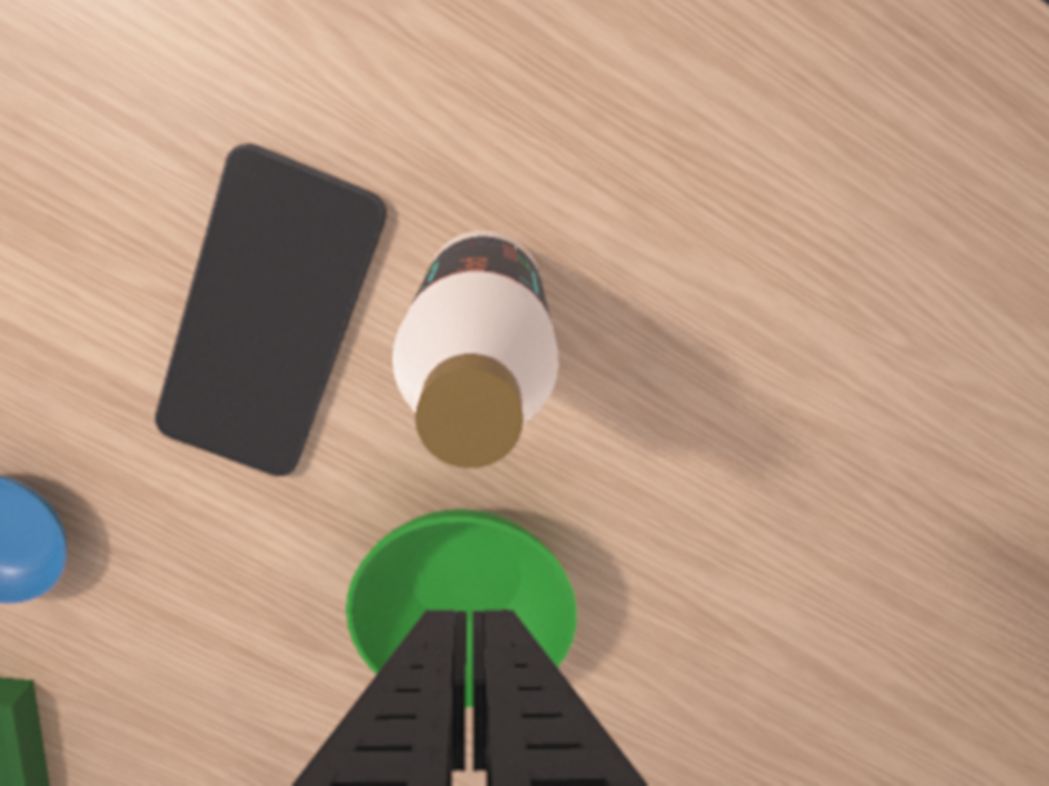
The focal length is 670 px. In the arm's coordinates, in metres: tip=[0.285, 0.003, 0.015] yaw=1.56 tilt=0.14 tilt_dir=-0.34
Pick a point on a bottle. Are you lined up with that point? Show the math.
Bottle: pixel (473, 346)
Going straight down, the gripper lands at: (484, 407)
Offset right in the image ≈ -0.004 m
Offset up in the image ≈ 0.011 m
Image right, in the arm's axes = (cos(yaw), sin(yaw)) = (cos(1.56), sin(1.56)) = (0.011, 1.000)
Image up, in the arm's axes = (-sin(yaw), cos(yaw)) = (-1.000, 0.011)
Move = offset right · image right + offset up · image up = -0.004 · (0.011, 1.000) + 0.011 · (-1.000, 0.011) = (-0.011, -0.004) m
Target = tip + move = (0.285, 0.003) + (-0.011, -0.004) = (0.274, -0.001) m
Distance to move = √((-0.011)² + (-0.004)²) = 0.012 m
Lined up (within 0.02 m)? 0.012 < 0.02, so yes
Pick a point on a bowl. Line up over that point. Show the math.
Bowl: pixel (458, 580)
Going straight down, the gripper lands at: (484, 407)
Offset right in the image ≈ -0.017 m
Offset up in the image ≈ -0.170 m
Image right, in the arm's axes = (cos(yaw), sin(yaw)) = (cos(1.56), sin(1.56)) = (0.011, 1.000)
Image up, in the arm's axes = (-sin(yaw), cos(yaw)) = (-1.000, 0.011)
Move = offset right · image right + offset up · image up = -0.017 · (0.011, 1.000) + (-0.170) · (-1.000, 0.011) = (0.170, -0.019) m
Target = tip + move = (0.285, 0.003) + (0.170, -0.019) = (0.455, -0.016) m
Distance to move = √(0.170² + (-0.019)²) = 0.171 m
Lined up to begin with (within 0.02 m)? 0.171 ≥ 0.02, so no
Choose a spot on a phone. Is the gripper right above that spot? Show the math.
Phone: pixel (267, 308)
Going straight down, the gripper lands at: (484, 407)
Offset right in the image ≈ -0.108 m
Offset up in the image ≈ -0.013 m (as if seen from straight overhead; perspective puts the point's pixel above the landing spot)
Image right, in the arm's axes = (cos(yaw), sin(yaw)) = (cos(1.56), sin(1.56)) = (0.011, 1.000)
Image up, in the arm's axes = (-sin(yaw), cos(yaw)) = (-1.000, 0.011)
Move = offset right · image right + offset up · image up = -0.108 · (0.011, 1.000) + (-0.013) · (-1.000, 0.011) = (0.012, -0.108) m
Target = tip + move = (0.285, 0.003) + (0.012, -0.108) = (0.297, -0.105) m
Distance to move = √(0.012² + (-0.108)²) = 0.109 m
Lined up (within 0.02 m)? 0.109 ≥ 0.02, so no
